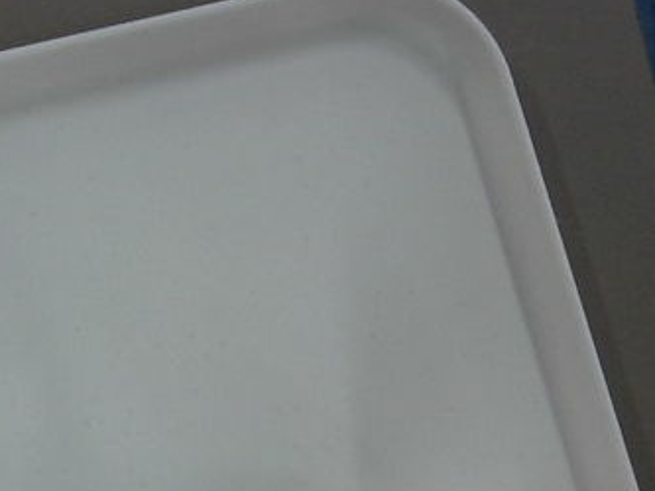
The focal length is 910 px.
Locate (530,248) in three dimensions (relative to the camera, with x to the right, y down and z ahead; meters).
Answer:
(0.051, 0.001, 0.232)

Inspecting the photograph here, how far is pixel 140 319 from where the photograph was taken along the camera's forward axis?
0.222m

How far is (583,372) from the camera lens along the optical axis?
0.227 meters

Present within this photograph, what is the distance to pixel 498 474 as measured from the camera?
22.6 cm

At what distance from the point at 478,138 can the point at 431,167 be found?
0.57 inches

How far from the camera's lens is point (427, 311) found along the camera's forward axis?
0.230m

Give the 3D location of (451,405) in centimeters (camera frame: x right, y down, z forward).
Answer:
(3.1, 4.0, 22.7)

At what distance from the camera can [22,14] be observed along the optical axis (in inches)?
9.06

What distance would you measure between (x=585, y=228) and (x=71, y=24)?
141 mm

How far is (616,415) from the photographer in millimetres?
233

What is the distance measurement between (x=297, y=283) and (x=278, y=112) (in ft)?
0.144

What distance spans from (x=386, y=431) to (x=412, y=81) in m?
0.089

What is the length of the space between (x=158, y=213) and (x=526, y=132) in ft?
0.307

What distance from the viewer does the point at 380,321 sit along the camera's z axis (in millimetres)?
228

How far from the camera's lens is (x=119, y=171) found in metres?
0.226

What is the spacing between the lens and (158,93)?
23.0cm

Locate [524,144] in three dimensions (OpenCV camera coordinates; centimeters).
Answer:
(4.9, -2.5, 22.9)

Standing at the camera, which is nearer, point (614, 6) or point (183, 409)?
point (183, 409)

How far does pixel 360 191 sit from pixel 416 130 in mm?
22

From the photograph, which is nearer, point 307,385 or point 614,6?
point 307,385
